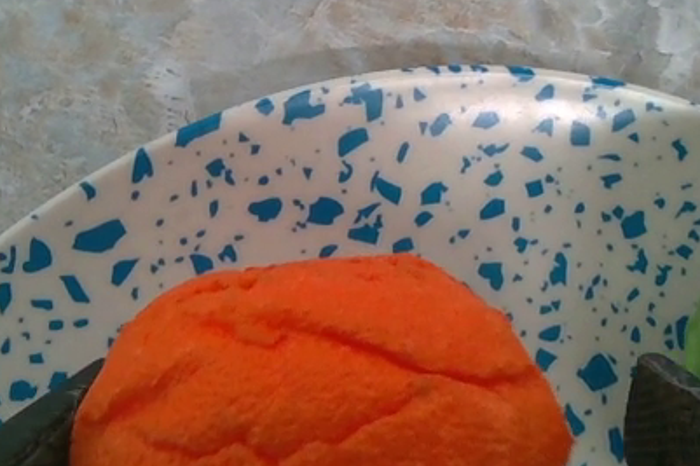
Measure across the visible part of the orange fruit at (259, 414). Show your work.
Actual size ≈ 5.2 cm
Endpoints: (75, 414), (562, 414)
Apparent size = 562 − 75 = 487 px
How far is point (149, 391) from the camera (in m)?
0.07
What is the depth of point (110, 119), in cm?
12.8
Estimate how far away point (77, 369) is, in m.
0.11
